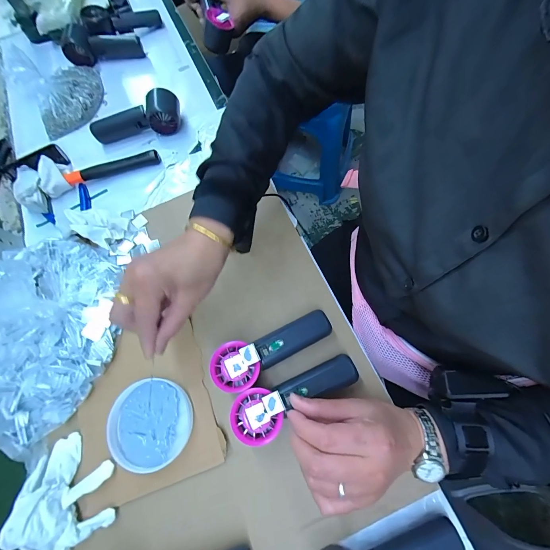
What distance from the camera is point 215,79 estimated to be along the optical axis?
57.1 centimetres

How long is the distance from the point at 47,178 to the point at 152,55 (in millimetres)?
363

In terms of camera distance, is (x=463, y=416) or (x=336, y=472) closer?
(x=336, y=472)

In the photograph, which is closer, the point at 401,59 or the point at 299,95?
the point at 401,59

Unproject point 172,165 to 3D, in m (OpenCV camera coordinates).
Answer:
(-0.181, -0.193, 0.500)

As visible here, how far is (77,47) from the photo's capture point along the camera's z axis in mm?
565

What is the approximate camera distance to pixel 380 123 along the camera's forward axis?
22.9 cm

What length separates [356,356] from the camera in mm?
380

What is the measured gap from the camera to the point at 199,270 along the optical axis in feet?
0.923

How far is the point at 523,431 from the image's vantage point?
0.274 metres

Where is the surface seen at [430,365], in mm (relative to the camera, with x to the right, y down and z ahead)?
(196, 115, 356)

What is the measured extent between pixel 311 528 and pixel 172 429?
19.3 cm

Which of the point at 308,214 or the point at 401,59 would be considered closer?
the point at 401,59

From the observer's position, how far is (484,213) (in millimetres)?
187

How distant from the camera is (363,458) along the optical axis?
233 millimetres

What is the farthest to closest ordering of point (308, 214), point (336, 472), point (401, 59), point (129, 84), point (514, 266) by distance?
point (308, 214) → point (129, 84) → point (336, 472) → point (401, 59) → point (514, 266)

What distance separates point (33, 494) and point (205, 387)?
0.209m

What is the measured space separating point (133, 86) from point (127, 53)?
0.067 metres

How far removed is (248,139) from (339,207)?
3.369 ft

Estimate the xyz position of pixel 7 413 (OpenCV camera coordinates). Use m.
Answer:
(-0.335, 0.173, 0.353)

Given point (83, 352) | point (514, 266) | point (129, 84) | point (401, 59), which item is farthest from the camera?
point (129, 84)

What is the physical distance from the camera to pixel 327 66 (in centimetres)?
27.0

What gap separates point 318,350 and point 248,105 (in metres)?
0.313
